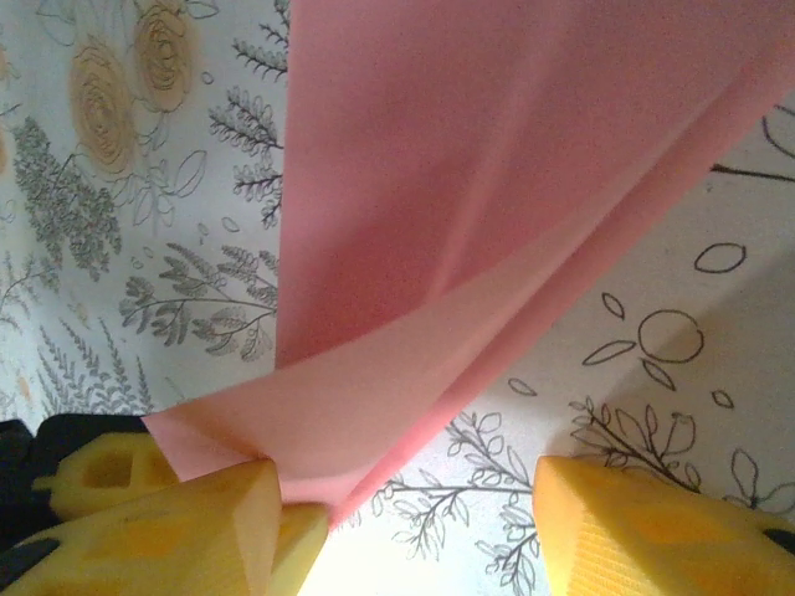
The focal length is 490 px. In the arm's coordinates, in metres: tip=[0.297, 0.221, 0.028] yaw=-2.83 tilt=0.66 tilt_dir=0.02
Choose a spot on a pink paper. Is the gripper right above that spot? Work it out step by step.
Pink paper: at (467, 137)
Where the gripper would land: (450, 444)
Offset right in the picture: about 0.005 m
Offset up in the picture: about 0.064 m
Picture right, in the arm's axes = (cos(yaw), sin(yaw)) = (cos(-2.83), sin(-2.83)) = (-0.952, -0.307)
Picture up, in the arm's axes = (-sin(yaw), cos(yaw)) = (0.307, -0.952)
Move = offset right * picture right + offset up * picture up = 0.005 * (-0.952, -0.307) + 0.064 * (0.307, -0.952) = (0.015, -0.062) m
Target = tip + move = (0.297, 0.221) + (0.015, -0.062) = (0.312, 0.159) m
Length of the move = sqrt(0.015^2 + (-0.062)^2) = 0.064 m
Lined up (within 0.02 m)? 0.064 >= 0.02, so no
